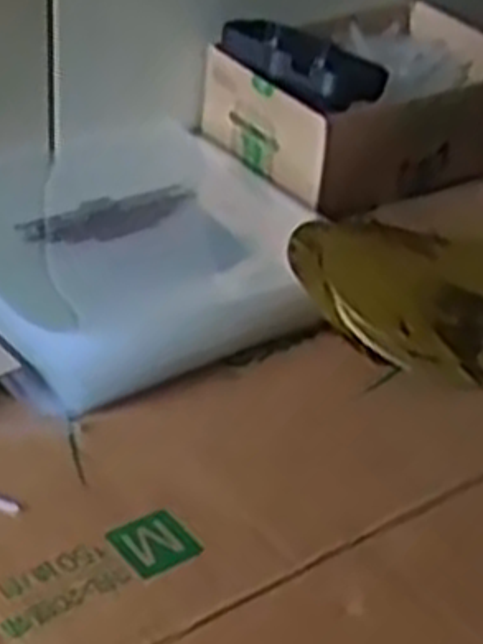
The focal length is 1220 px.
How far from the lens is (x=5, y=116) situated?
75.2 centimetres

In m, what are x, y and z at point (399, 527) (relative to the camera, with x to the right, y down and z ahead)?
(0.074, 0.097, 0.569)

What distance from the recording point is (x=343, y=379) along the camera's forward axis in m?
0.662

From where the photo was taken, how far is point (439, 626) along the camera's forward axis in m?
0.527

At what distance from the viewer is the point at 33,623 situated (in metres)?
0.497

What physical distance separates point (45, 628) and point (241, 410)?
0.579ft

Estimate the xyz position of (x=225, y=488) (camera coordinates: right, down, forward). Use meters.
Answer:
(-0.008, 0.080, 0.584)

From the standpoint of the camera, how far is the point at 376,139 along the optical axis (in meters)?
0.806

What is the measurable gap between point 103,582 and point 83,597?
0.012 metres

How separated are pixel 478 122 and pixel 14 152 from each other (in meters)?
0.307

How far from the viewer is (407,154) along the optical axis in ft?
2.688

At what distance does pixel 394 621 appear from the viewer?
1.728ft

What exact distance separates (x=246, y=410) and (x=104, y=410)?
0.073 meters

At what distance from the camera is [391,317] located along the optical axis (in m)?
0.675

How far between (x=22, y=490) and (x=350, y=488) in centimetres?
15.8

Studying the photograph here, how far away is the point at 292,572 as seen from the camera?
0.543 meters

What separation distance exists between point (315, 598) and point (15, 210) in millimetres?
353

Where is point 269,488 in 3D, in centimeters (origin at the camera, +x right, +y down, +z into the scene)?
(1.4, 8.1, 58.8)
